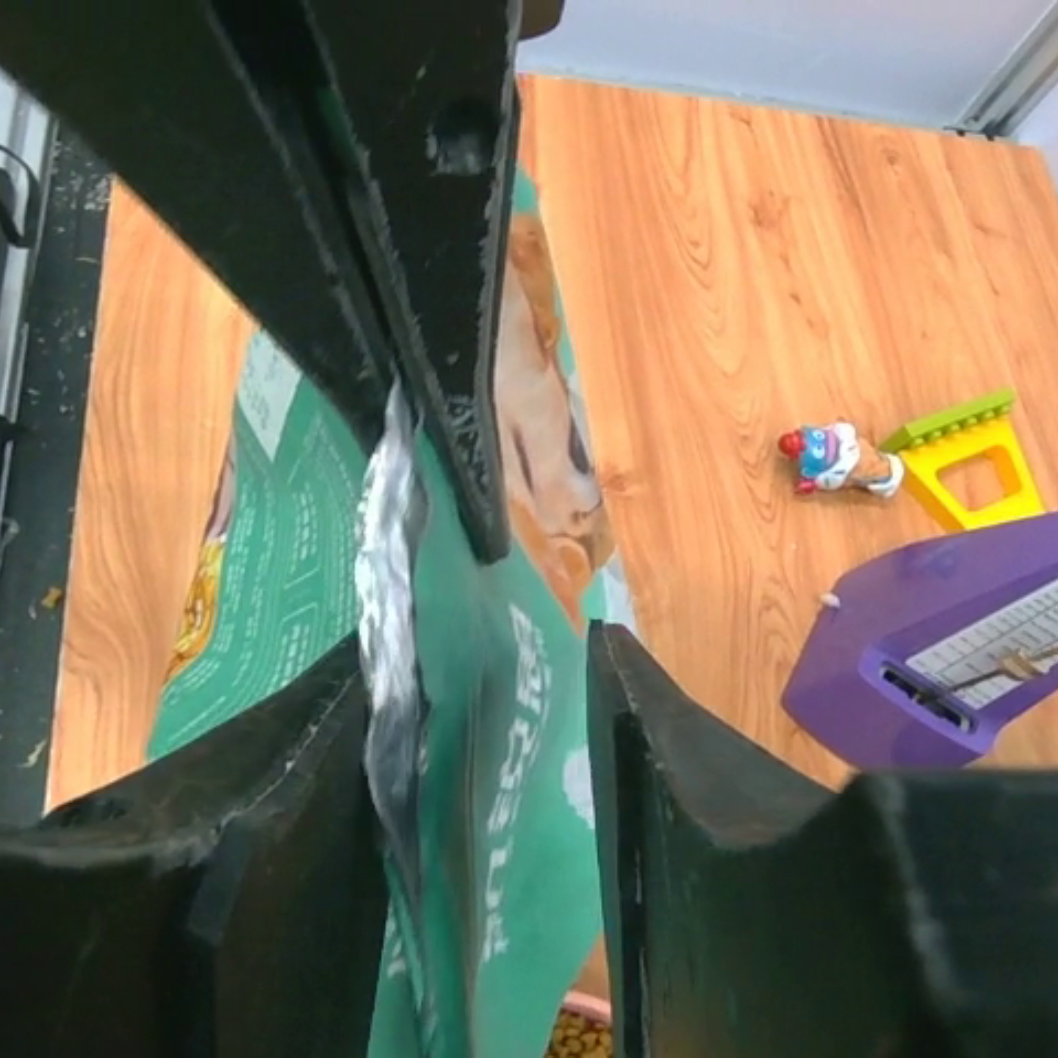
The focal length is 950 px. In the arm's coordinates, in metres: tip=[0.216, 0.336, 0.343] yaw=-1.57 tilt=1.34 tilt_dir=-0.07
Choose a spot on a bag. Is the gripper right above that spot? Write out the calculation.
Bag: pixel (477, 616)
Going straight down, the gripper lands at: (327, 861)
Offset right in the image ≈ -0.002 m
Offset up in the image ≈ 0.006 m
Image right, in the arm's axes = (cos(yaw), sin(yaw)) = (cos(-1.57), sin(-1.57)) = (0.001, -1.000)
Image up, in the arm's axes = (-sin(yaw), cos(yaw)) = (1.000, 0.001)
Move = offset right × image right + offset up × image up = -0.002 × (0.001, -1.000) + 0.006 × (1.000, 0.001) = (0.006, 0.002) m
Target = tip + move = (0.216, 0.336) + (0.006, 0.002) = (0.222, 0.338) m
Distance to move = √(0.006² + 0.002²) = 0.006 m
Lined up (within 0.02 m)? 0.006 < 0.02, so yes
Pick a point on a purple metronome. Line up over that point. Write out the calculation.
Purple metronome: pixel (962, 622)
Going straight down, the gripper lands at: (327, 861)
Offset right in the image ≈ 0.267 m
Offset up in the image ≈ 0.100 m
Image right, in the arm's axes = (cos(yaw), sin(yaw)) = (cos(-1.57), sin(-1.57)) = (0.001, -1.000)
Image up, in the arm's axes = (-sin(yaw), cos(yaw)) = (1.000, 0.001)
Move = offset right × image right + offset up × image up = 0.267 × (0.001, -1.000) + 0.100 × (1.000, 0.001) = (0.100, -0.267) m
Target = tip + move = (0.216, 0.336) + (0.100, -0.267) = (0.316, 0.069) m
Distance to move = √(0.100² + (-0.267)²) = 0.285 m
Lined up before moving (within 0.02 m)? 0.285 ≥ 0.02, so no
